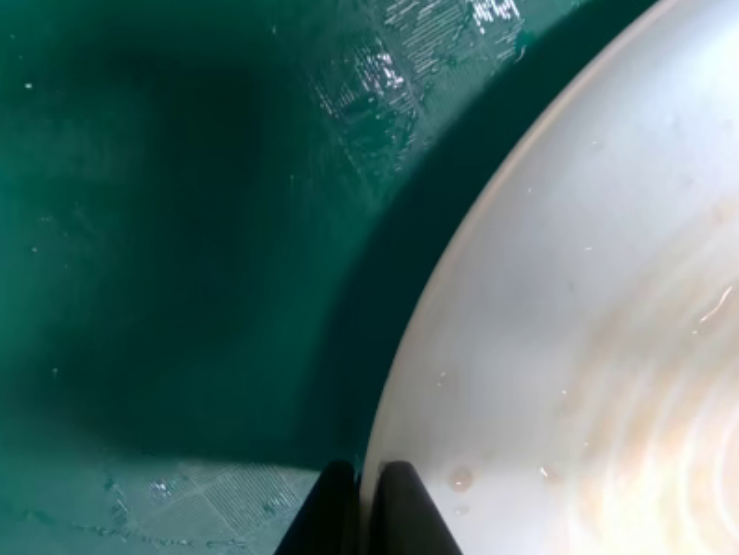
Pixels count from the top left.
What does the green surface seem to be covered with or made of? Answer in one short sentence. It seems to be a smooth, shiny plastic-like material.
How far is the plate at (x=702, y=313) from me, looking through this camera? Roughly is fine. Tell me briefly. Somewhere near 0.10 metres.
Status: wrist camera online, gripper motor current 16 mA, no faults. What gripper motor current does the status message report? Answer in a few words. 16 mA
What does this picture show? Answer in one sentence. Two dark gripper fingertips are at the rim of a large, round, whitish dish with a few droplets on it, against a shiny green surface.
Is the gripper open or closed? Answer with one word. Closed
